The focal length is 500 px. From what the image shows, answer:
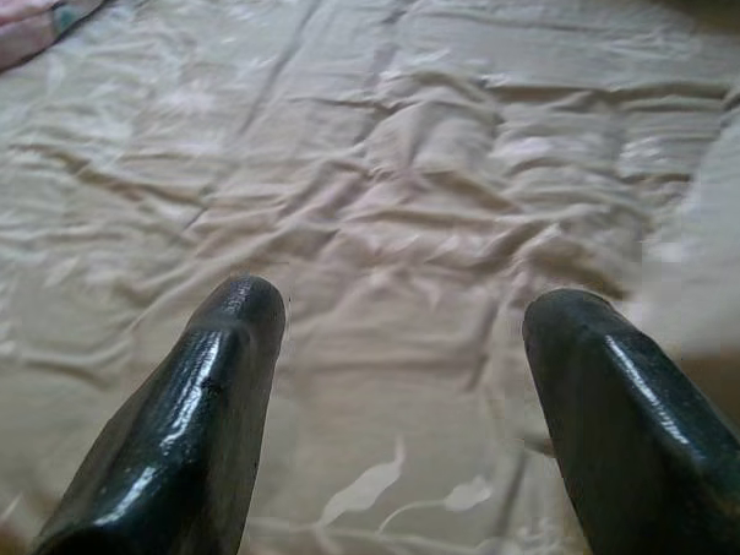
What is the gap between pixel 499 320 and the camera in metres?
0.391

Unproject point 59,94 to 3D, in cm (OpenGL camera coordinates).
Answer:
(-39.6, 23.3, -62.8)

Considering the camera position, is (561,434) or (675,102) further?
(675,102)

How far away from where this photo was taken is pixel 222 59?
68.3cm

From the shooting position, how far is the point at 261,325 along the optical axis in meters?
0.088

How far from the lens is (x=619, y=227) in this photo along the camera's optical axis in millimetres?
463

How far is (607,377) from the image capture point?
0.232 feet

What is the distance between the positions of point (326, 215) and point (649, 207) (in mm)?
318

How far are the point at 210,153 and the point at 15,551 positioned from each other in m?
0.391

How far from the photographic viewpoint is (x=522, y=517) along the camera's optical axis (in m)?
0.295

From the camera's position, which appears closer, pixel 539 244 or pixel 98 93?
pixel 539 244

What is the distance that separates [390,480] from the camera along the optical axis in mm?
311

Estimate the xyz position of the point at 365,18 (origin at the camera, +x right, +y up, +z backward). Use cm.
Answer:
(-0.7, 39.2, -75.1)

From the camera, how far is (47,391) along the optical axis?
0.359 meters

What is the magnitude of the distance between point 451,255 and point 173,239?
255 mm

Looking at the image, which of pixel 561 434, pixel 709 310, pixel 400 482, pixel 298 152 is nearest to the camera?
pixel 561 434

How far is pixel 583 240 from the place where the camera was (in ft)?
1.452

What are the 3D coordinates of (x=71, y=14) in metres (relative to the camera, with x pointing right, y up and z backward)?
(-0.443, 0.391, -0.733)

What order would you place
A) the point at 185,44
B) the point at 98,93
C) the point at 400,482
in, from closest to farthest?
the point at 400,482 → the point at 98,93 → the point at 185,44

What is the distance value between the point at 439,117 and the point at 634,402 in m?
0.561

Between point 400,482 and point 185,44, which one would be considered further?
point 185,44

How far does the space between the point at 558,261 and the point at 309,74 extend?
0.418 m

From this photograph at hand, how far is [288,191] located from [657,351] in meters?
0.456
